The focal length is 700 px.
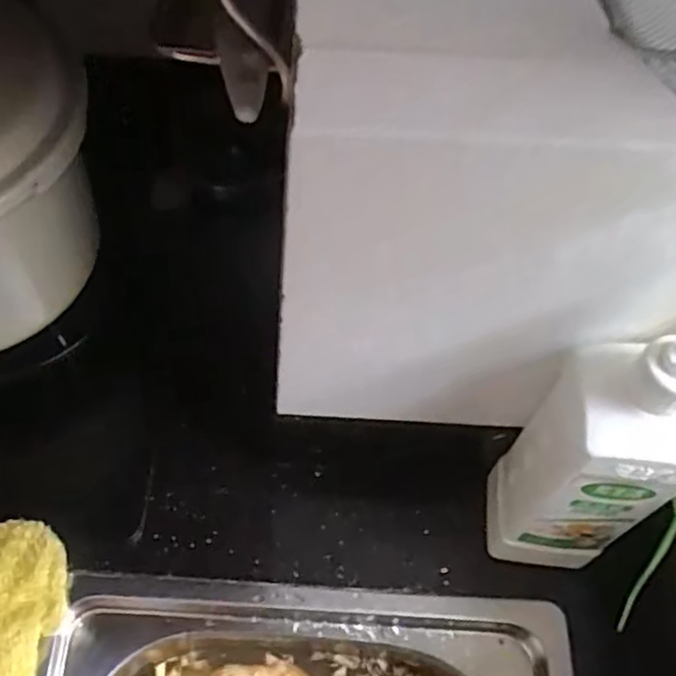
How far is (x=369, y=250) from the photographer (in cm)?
39.9

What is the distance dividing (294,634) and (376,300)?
0.28 m

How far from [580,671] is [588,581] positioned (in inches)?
2.69

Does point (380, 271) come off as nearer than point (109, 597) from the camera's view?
Yes

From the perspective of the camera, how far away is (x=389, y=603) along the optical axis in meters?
0.54

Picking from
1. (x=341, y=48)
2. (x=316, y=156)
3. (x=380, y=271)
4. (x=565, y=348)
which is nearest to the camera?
(x=341, y=48)

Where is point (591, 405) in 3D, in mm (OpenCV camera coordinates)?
(142, 40, 412)

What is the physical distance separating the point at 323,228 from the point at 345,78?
9.0 cm

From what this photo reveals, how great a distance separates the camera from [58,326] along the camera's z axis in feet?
1.88

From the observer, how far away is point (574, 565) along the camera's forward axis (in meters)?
0.56

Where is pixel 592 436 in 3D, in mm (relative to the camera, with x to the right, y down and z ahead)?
(142, 57, 411)

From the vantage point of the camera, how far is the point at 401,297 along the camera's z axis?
43.4 centimetres

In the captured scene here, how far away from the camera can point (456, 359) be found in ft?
1.57

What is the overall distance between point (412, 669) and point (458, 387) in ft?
0.84

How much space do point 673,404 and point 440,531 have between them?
0.24 meters

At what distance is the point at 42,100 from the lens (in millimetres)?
536

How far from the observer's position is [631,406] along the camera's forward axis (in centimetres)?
41.0

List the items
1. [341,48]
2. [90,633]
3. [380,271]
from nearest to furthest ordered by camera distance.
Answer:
[341,48] < [380,271] < [90,633]

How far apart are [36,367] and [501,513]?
40.3 cm

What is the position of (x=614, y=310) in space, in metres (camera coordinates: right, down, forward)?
(0.161, -0.014, 0.438)

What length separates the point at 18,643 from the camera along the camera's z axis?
468mm

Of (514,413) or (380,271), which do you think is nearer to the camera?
(380,271)

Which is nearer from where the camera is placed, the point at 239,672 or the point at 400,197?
the point at 400,197
